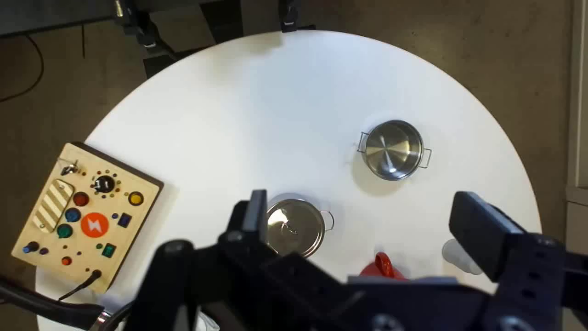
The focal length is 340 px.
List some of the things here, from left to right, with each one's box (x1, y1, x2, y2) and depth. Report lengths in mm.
1. silver metal pot: [267, 194, 335, 257], 509 mm
2. silver metal pot: [357, 120, 432, 181], 567 mm
3. red mug: [360, 252, 407, 280], 566 mm

